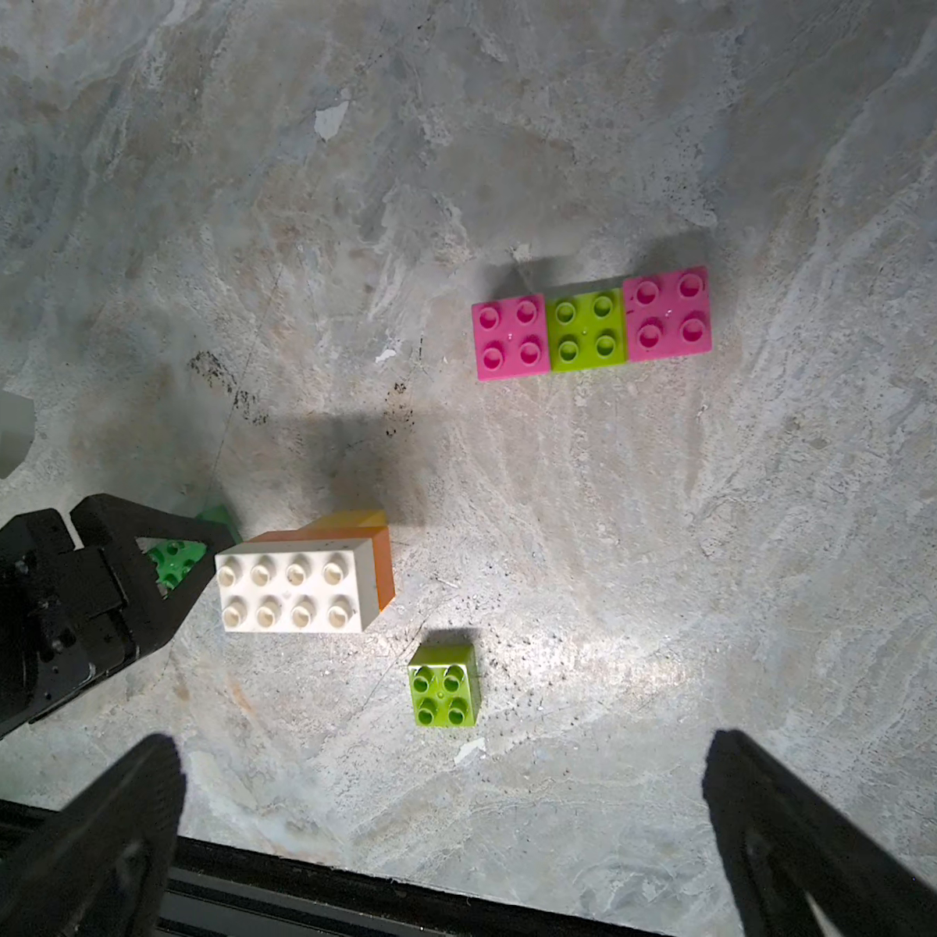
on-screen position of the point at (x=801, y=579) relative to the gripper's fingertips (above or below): above
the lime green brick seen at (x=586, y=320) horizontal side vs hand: right
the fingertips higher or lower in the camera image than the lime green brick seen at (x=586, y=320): lower
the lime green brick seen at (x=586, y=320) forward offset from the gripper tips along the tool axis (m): 0.18
